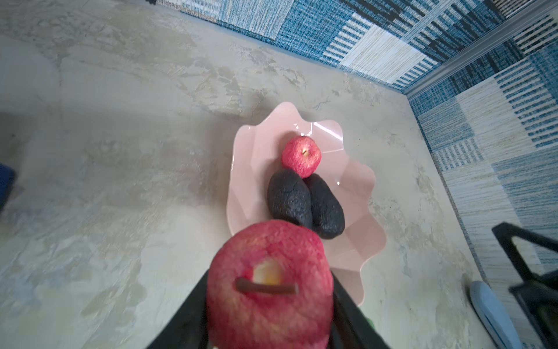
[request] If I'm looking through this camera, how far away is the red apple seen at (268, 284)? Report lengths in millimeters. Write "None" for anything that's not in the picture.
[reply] 69
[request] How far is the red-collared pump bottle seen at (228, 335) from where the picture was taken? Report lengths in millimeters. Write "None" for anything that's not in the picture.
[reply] None
